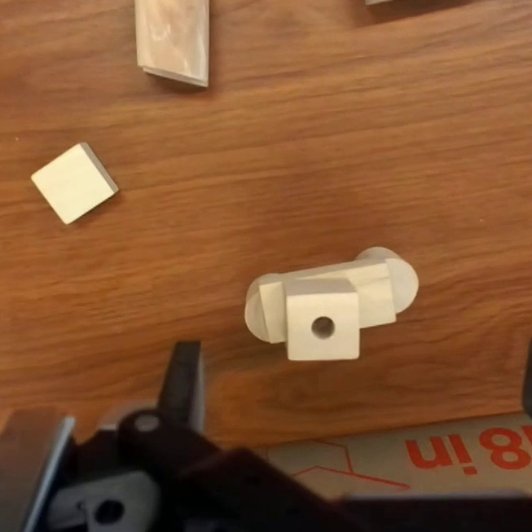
the square block seen at (72,180) aperture needed = 33 millimeters
